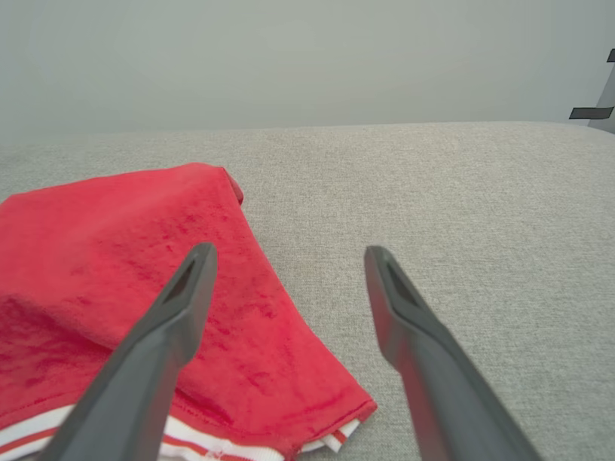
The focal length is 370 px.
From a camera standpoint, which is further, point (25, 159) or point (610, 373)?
point (25, 159)

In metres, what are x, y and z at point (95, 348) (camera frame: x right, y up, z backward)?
(-0.098, -0.055, -0.164)

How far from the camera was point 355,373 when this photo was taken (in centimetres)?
18.5

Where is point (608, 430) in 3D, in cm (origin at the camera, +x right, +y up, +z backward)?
(13.3, -8.9, -17.0)

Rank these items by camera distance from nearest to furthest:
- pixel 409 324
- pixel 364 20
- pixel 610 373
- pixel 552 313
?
pixel 409 324
pixel 610 373
pixel 552 313
pixel 364 20

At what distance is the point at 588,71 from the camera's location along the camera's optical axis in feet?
1.926

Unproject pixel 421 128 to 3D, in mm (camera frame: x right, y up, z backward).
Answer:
(128, 115, -424)

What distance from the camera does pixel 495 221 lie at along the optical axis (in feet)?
0.902

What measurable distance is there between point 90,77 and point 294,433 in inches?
27.14

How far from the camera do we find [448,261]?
0.797 ft

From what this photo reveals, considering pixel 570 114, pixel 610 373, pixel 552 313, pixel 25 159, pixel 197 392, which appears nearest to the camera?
pixel 197 392

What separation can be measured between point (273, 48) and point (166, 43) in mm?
177

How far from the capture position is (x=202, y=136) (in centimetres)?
40.5

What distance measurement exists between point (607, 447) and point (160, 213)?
22.2 cm

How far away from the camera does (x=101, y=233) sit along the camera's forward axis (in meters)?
0.166

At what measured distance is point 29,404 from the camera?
0.518 feet

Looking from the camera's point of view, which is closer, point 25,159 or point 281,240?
point 281,240

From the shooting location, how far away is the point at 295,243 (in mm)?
254

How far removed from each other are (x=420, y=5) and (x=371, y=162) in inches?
13.29

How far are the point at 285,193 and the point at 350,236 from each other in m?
0.073

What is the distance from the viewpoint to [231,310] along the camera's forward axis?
0.166 meters

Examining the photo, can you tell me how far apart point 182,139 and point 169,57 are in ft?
0.911

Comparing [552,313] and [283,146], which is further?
[283,146]
